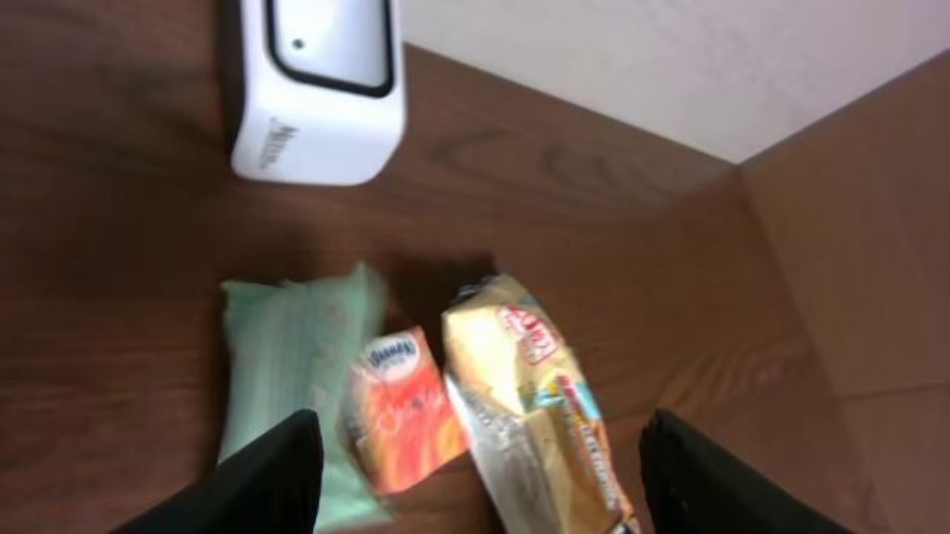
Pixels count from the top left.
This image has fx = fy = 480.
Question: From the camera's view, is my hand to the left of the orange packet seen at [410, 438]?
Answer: no

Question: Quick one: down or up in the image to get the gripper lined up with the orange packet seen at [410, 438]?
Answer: down

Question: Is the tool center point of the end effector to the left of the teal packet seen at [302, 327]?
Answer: no

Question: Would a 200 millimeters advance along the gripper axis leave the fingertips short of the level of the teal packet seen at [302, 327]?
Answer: no

